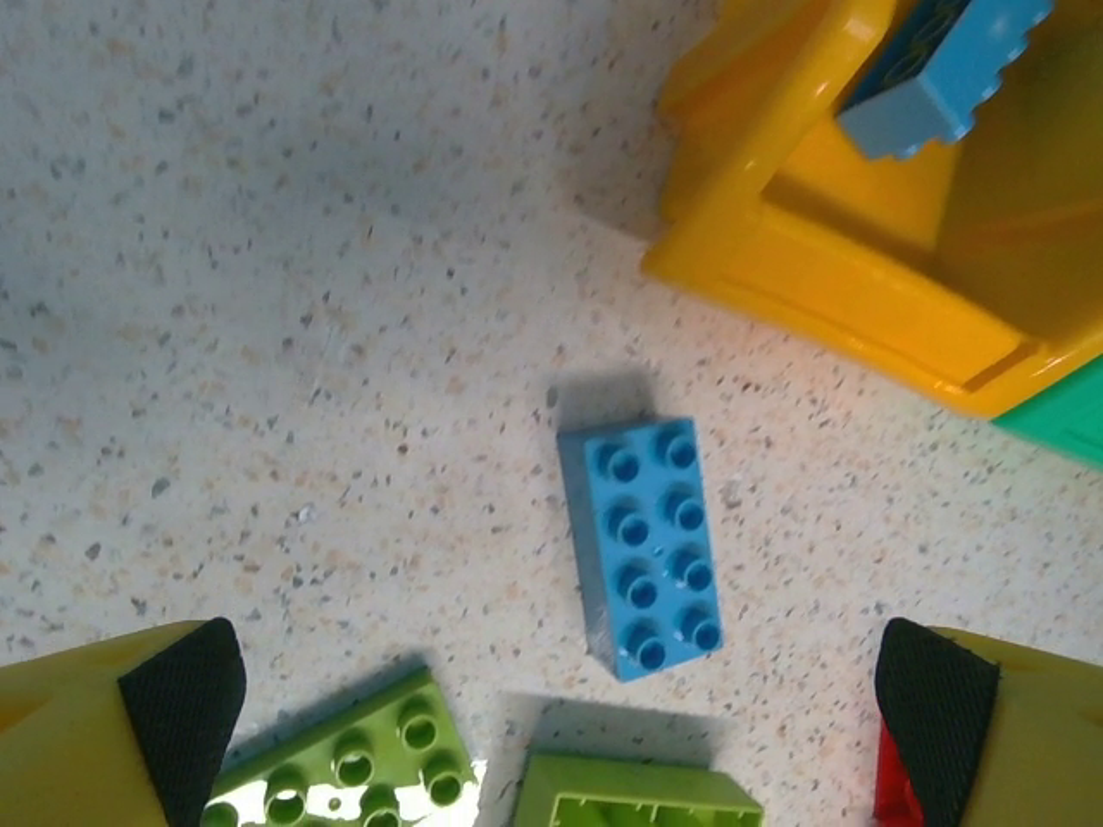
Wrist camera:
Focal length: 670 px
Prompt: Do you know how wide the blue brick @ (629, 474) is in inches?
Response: To grasp the blue brick @ (629, 474), the gripper must open about 1.3 inches.

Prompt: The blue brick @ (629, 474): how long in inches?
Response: Measured along its longest side, the blue brick @ (629, 474) is about 2.4 inches.

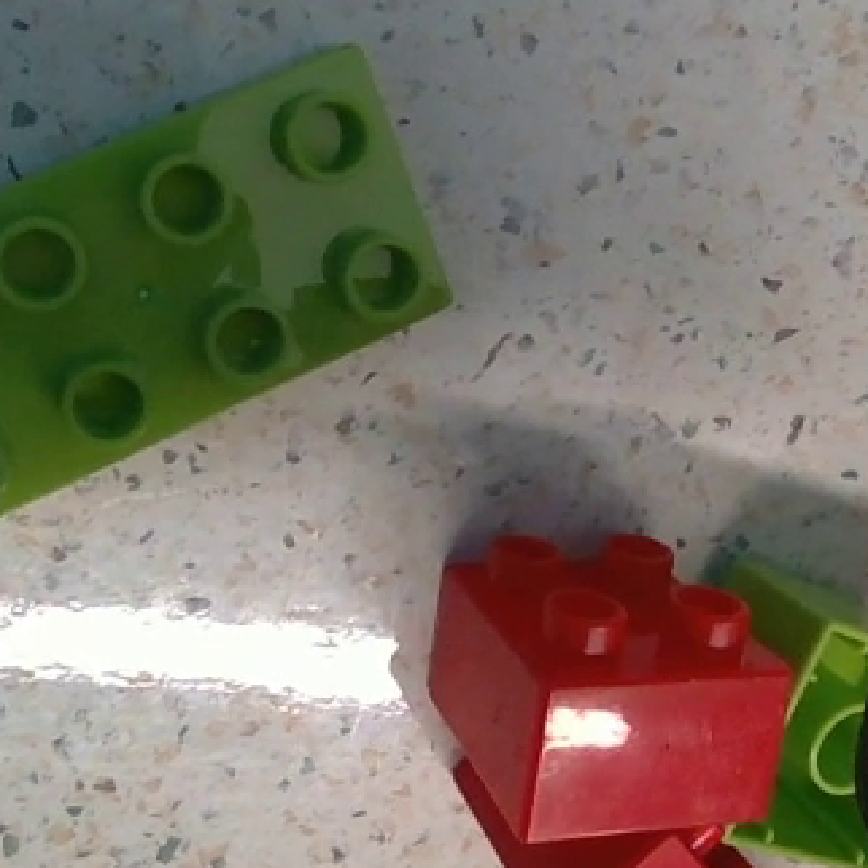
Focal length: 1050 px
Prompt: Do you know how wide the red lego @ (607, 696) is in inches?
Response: To grasp the red lego @ (607, 696), the gripper must open about 1.7 inches.

